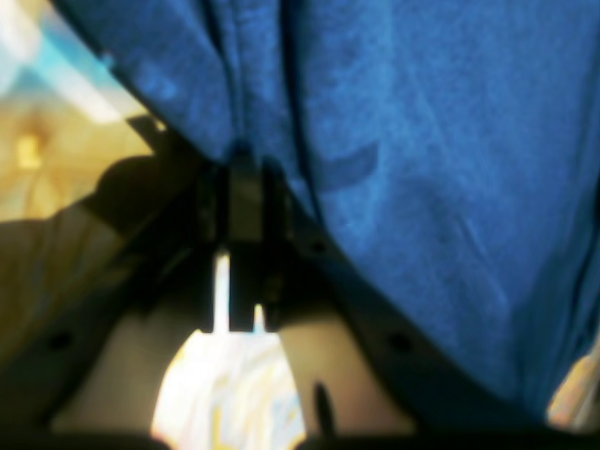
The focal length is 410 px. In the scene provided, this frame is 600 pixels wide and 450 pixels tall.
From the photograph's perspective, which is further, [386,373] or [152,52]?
[152,52]

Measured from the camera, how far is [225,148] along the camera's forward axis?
0.361 feet

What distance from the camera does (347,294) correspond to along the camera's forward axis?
7.6cm

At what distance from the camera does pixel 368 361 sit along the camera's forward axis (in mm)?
65

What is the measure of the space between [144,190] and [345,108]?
0.069 meters

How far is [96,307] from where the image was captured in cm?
6.5

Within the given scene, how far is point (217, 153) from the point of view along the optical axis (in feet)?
0.356

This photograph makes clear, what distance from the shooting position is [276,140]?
0.123 m

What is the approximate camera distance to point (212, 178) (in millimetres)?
99

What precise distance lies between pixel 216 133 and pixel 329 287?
0.176ft

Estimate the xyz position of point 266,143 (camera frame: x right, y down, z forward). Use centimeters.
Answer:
(-1.0, -2.4, 12.1)

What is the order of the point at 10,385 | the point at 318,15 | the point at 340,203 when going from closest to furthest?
the point at 10,385 < the point at 318,15 < the point at 340,203

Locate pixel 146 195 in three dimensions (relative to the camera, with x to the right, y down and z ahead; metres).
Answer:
(-0.039, -0.008, 0.100)

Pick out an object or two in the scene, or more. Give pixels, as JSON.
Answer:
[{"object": "T-shirt", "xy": [430, 121]}]

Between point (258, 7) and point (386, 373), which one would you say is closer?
point (386, 373)

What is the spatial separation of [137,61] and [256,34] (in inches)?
1.39

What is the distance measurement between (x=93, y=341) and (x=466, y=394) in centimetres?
5.4

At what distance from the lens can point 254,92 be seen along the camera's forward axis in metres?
0.113
